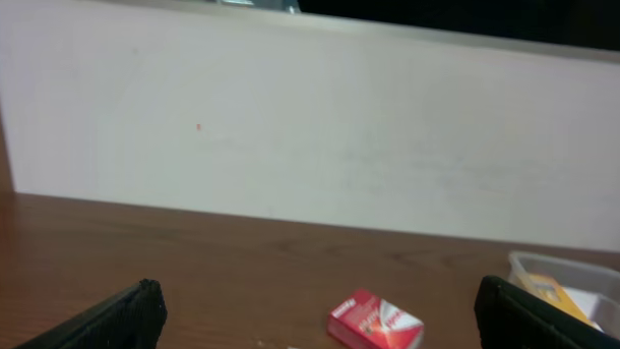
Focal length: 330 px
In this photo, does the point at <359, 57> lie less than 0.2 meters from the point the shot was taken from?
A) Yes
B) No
B
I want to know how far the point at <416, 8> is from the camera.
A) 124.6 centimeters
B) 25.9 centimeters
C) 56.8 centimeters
C
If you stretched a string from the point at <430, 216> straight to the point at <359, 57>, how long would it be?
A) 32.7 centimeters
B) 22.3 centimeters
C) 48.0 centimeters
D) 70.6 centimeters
A
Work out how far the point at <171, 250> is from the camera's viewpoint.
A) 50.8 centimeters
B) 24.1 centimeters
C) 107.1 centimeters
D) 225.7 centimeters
A
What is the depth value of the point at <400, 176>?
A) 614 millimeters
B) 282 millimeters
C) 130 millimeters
A
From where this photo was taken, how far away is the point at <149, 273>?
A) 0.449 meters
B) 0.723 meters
A
